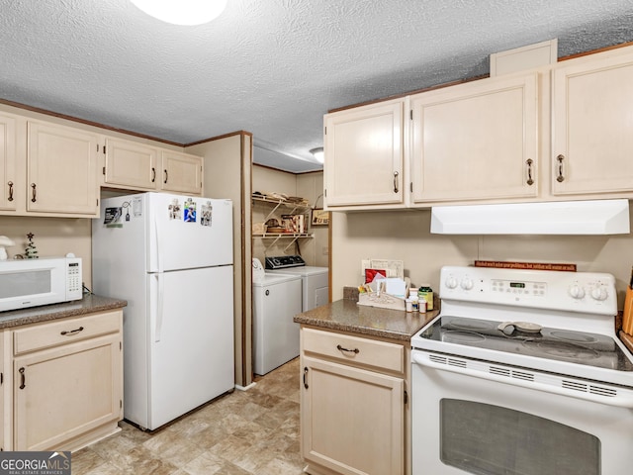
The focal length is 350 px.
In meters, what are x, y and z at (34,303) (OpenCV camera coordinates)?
(-1.71, 0.40, 2.12)

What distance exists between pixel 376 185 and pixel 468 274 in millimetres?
706

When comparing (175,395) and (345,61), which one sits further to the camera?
(175,395)

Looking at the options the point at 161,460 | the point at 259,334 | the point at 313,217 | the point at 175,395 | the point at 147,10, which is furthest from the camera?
the point at 313,217

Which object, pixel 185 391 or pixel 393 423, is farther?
pixel 185 391

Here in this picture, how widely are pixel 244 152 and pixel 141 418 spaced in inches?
83.8

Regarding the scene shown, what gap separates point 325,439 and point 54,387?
5.33 feet

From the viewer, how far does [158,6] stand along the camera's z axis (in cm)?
122

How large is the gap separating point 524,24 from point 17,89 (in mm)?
2793

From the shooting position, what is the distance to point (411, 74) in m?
2.00

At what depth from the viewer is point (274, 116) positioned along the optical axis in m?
2.64

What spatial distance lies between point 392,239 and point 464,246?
448 millimetres

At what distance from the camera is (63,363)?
2.11 meters

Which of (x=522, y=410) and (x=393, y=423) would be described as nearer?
(x=522, y=410)

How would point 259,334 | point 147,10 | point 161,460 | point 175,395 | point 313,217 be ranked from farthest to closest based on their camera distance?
point 313,217
point 259,334
point 175,395
point 161,460
point 147,10

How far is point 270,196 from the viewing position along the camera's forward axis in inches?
155

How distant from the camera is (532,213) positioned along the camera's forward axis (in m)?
1.63

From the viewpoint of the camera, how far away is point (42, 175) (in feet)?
7.36

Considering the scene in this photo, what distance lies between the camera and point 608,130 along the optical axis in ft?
4.87

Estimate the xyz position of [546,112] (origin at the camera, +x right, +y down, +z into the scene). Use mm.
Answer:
(1056, -575, 1607)

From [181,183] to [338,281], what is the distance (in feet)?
5.40

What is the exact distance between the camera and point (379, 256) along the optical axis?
2.35m

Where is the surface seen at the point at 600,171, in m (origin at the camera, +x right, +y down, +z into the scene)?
(1.22, -0.28, 1.50)
